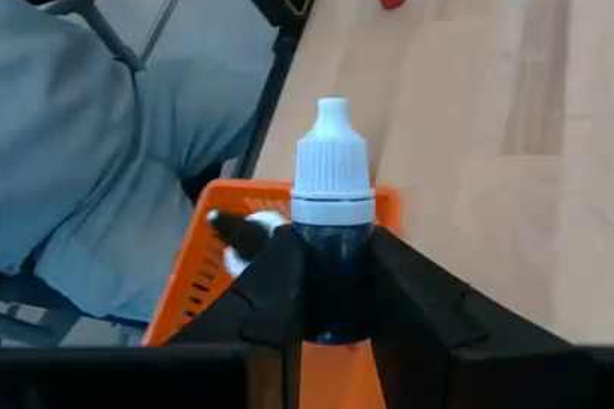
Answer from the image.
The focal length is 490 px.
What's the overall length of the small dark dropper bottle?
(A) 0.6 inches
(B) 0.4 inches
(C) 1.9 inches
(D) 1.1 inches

C

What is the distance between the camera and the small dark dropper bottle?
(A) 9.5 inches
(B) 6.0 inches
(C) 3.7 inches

C

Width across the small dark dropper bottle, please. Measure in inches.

0.6 inches.

